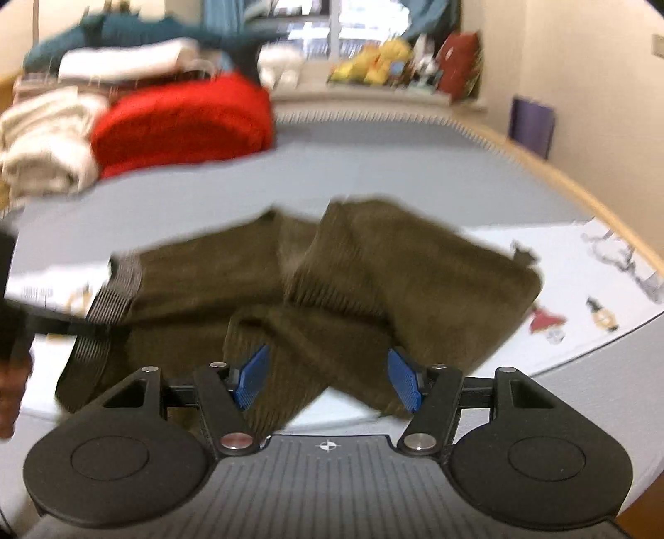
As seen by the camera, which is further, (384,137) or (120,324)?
(384,137)

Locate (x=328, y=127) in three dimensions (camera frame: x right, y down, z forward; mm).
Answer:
(-18, -601, 1125)

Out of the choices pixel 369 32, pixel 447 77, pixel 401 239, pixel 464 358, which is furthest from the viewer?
pixel 369 32

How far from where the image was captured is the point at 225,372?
9.3 cm

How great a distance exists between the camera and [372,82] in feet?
4.262

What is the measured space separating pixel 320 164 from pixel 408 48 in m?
1.057

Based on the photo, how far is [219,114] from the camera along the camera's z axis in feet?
2.372

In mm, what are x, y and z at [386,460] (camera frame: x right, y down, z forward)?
(10, 35, 52)

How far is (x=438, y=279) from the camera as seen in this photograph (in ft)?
1.218

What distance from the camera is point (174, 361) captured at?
0.977 ft

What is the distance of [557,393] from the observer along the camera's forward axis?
0.283 metres

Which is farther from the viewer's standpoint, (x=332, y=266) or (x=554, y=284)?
(x=554, y=284)

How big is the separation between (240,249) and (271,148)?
57.9 centimetres

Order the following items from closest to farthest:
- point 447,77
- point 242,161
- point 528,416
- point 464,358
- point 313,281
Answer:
point 528,416 < point 464,358 < point 313,281 < point 242,161 < point 447,77

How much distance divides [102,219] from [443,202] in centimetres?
82.5

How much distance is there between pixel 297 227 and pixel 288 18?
2.057 metres

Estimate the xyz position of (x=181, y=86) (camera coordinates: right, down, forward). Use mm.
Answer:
(-461, -591, 735)

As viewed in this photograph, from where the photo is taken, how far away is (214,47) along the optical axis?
770 mm

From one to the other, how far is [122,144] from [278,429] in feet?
3.059

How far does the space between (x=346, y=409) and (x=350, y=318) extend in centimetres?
10.0

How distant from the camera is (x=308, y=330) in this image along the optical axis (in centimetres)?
31.9

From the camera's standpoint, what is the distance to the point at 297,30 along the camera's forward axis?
1.662m

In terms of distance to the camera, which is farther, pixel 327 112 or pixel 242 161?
pixel 327 112
